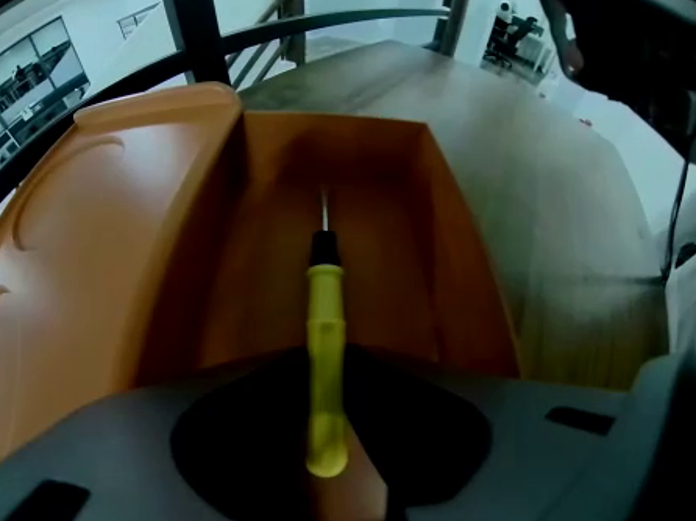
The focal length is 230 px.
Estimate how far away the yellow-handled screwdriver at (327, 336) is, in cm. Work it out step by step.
Physical size ≈ 1.8 cm
Edge pixels: (306, 336), (345, 336)
Size in the image = 345 - 306 = 39 px
Distance from the camera = focal length * physical size / size in the image = 230 * 1.8 / 39 = 10.6 cm
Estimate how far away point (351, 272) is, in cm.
12.8
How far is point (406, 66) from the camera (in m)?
0.339
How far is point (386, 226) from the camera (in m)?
0.146
